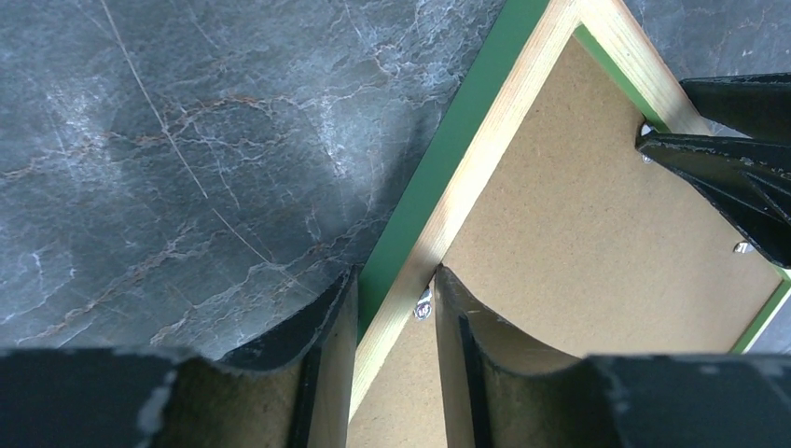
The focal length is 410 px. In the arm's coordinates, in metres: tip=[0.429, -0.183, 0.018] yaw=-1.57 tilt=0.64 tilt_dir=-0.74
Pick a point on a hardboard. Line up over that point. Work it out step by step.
Hardboard: pixel (591, 247)
Spot straight below the gripper: (396, 275)
Gap right in the picture ≈ 0.109 m
Gap up in the picture ≈ -0.015 m, after correcting for the viewing angle (in raw pixels, the point is above the landing spot)
Picture right, in the arm's axes = (cos(yaw), sin(yaw)) = (cos(-1.57), sin(-1.57)) = (0.001, -1.000)
Picture up, in the arm's axes = (-sin(yaw), cos(yaw)) = (1.000, 0.001)
Move = gap right × picture right + gap up × picture up = 0.109 × (0.001, -1.000) + (-0.015) × (1.000, 0.001) = (-0.015, -0.109) m
New position = tip + move = (0.429, -0.183) + (-0.015, -0.109) = (0.414, -0.292) m
Length of the move = √((-0.015)² + (-0.109)²) = 0.110 m
Lined up before the move (within 0.02 m)? 0.110 ≥ 0.02, so no
